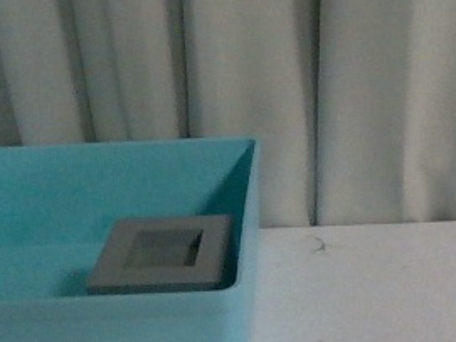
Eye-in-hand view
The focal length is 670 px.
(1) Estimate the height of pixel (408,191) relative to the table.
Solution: 1.5 in.
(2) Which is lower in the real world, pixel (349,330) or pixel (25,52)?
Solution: Pixel (349,330).
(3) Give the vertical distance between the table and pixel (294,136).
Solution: 3.8 in.
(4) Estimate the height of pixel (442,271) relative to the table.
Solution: 0.0 in.
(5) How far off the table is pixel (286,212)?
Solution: 0.7 in.
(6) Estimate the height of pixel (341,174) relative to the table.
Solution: 2.3 in.
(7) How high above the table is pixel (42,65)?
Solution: 6.8 in.
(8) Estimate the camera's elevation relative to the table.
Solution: 13.2 in.
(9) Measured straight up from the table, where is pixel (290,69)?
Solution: 6.3 in.
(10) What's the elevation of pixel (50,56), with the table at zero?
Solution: 7.1 in.
